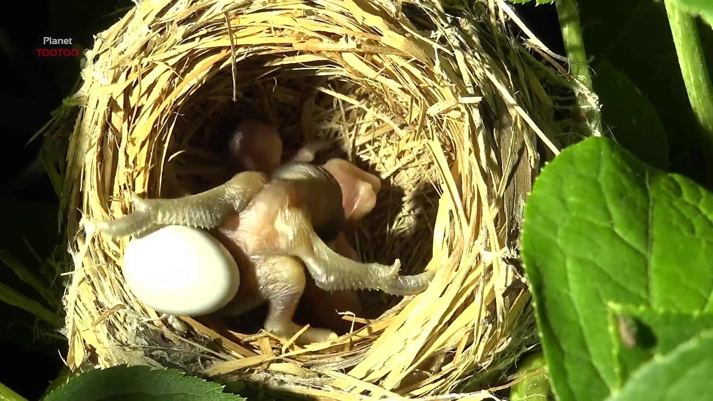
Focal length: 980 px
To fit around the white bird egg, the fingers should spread 0.01 m.
